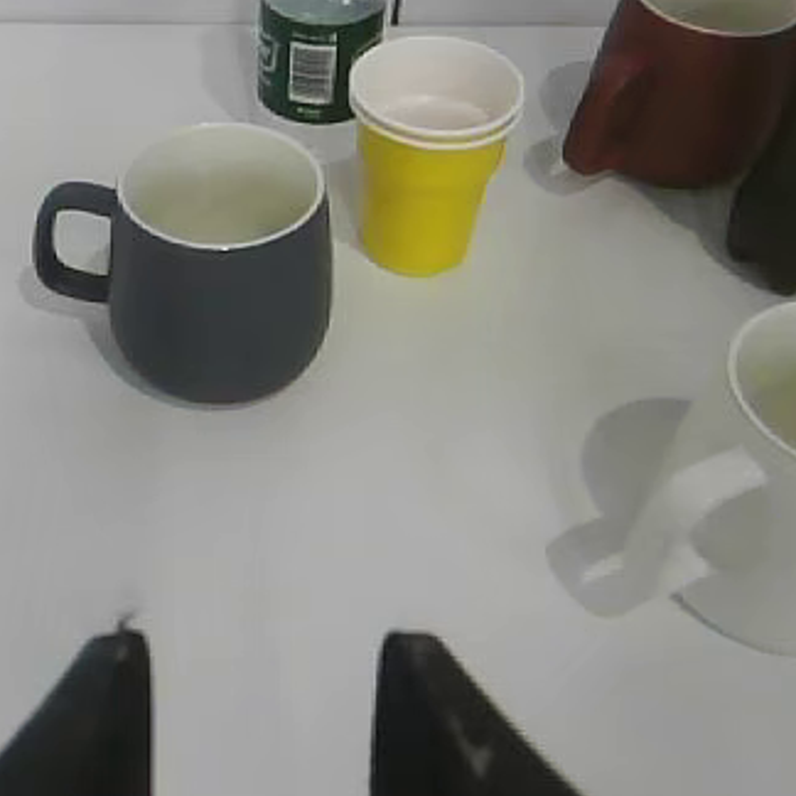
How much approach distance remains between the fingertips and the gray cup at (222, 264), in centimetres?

31.3 centimeters

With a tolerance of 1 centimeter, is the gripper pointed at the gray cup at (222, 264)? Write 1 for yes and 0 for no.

0

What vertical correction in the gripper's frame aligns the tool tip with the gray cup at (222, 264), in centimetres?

down by 3.2 centimeters

